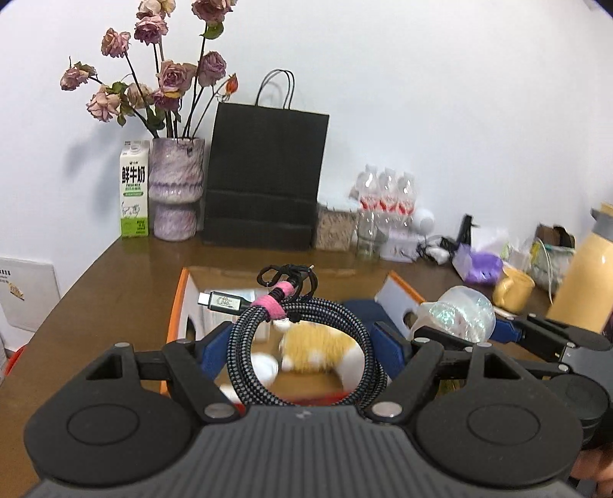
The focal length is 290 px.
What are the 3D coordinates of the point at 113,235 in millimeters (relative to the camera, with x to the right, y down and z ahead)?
(-557, -63, 703)

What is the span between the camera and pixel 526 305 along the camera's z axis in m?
0.580

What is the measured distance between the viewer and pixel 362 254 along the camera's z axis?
71.6 cm

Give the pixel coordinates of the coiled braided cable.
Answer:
(308,315)

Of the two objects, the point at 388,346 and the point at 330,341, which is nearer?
the point at 388,346

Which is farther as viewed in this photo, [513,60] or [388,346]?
[513,60]

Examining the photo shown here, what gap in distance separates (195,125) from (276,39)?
1.009ft

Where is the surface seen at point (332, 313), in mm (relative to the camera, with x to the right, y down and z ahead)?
(17, 33, 165)

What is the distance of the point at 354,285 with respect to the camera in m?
0.461

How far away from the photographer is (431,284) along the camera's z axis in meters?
0.626

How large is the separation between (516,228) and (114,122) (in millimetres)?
1456

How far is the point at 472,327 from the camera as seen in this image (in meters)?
0.167

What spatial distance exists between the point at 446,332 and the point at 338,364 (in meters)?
0.162

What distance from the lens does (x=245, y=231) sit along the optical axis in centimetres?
65.3

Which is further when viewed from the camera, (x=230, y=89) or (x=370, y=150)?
(x=370, y=150)

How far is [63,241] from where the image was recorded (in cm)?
67.1

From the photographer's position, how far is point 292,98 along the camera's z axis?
25.75 inches

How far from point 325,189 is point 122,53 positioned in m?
0.623
